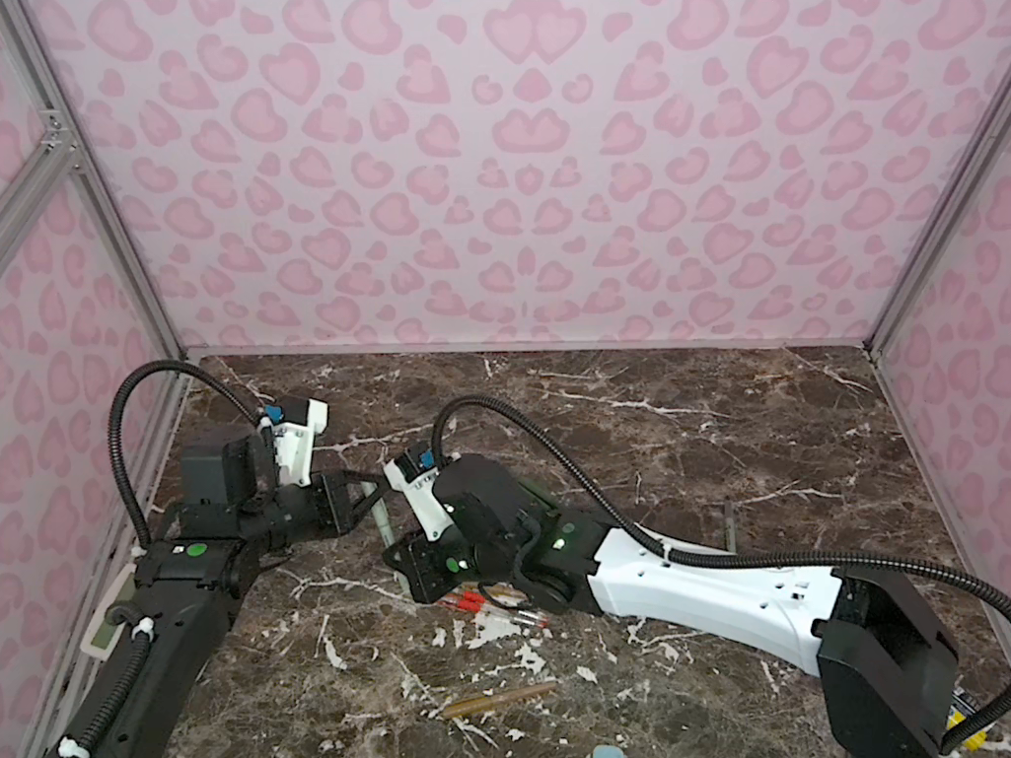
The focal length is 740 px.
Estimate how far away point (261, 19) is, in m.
0.876
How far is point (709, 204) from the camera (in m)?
1.065
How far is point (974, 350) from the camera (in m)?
1.043
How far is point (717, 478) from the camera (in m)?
1.066
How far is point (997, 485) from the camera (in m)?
1.005
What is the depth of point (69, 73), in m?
0.914
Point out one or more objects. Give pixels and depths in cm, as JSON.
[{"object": "brown pen", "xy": [454, 710], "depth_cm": 85.7}]
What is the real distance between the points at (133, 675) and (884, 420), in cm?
107.1
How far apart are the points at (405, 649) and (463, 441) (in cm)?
32.7
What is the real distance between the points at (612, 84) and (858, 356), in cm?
63.1
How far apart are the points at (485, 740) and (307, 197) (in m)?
0.759
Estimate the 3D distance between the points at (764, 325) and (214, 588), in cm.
100.7
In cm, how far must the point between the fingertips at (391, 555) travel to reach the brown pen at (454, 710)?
20.6
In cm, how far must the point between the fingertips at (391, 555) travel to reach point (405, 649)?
16.5
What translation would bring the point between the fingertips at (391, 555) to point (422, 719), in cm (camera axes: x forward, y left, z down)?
4.6, -3.1, 19.9
